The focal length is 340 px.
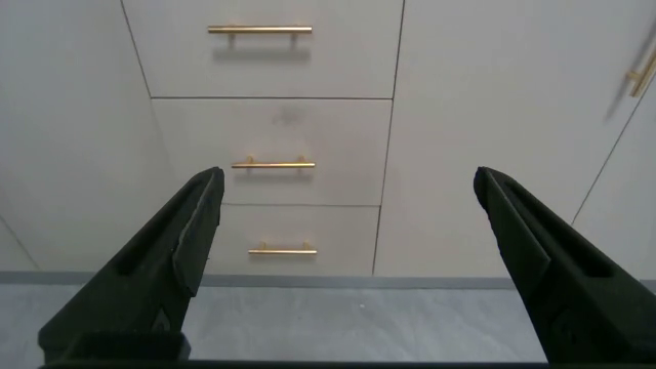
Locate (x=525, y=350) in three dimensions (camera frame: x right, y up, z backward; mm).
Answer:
(427, -358, -709)

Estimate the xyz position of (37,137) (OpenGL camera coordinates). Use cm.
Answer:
(-48.4, 7.6, -55.3)

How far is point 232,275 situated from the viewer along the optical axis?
78.9 centimetres

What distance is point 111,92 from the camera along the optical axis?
0.500 m

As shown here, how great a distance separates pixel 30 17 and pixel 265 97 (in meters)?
0.323

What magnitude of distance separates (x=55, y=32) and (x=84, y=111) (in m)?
0.117

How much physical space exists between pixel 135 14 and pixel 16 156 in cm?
36.8

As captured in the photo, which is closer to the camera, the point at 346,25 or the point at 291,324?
the point at 346,25

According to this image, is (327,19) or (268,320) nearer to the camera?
(327,19)

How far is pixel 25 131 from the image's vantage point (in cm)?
54.7

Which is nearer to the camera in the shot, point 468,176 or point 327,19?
point 327,19

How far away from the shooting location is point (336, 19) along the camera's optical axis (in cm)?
43.3

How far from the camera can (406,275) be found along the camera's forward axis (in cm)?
79.1

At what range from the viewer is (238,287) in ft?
2.634

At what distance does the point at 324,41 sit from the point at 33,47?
40.9cm

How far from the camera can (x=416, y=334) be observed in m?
0.727

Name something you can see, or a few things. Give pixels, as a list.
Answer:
- drawers [272,144]

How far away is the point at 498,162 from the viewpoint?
58.8cm
